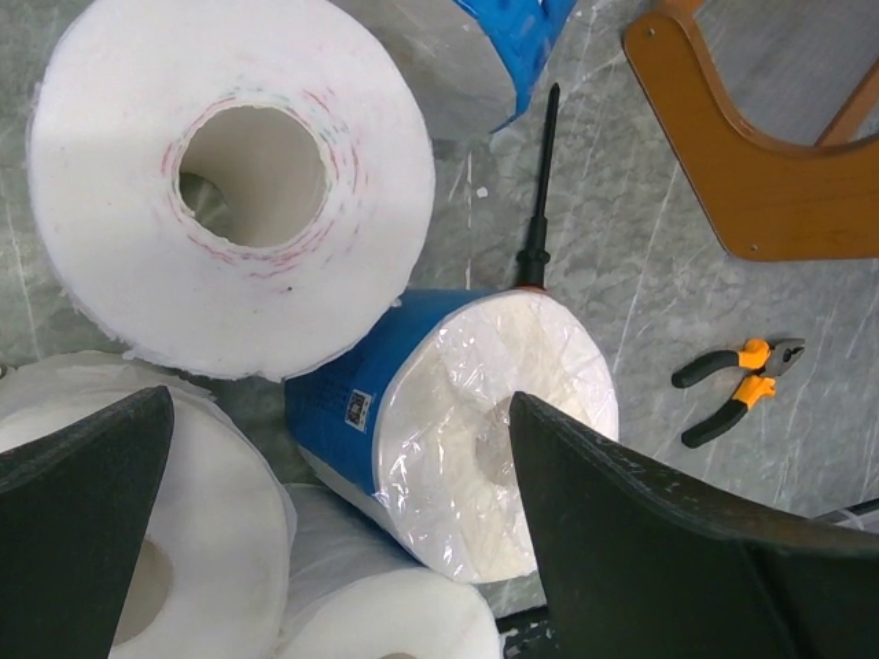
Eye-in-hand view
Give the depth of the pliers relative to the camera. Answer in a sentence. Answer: The z-distance from the camera to the pliers is 43.7 centimeters.
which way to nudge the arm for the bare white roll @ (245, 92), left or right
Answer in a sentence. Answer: Relative to my fingers, the bare white roll @ (245, 92) is on my left.
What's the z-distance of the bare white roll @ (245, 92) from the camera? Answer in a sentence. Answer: The bare white roll @ (245, 92) is at a depth of 15.5 centimeters.
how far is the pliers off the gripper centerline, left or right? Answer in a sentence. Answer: The left-right offset of the pliers with respect to the end effector is 30.4 centimeters right.
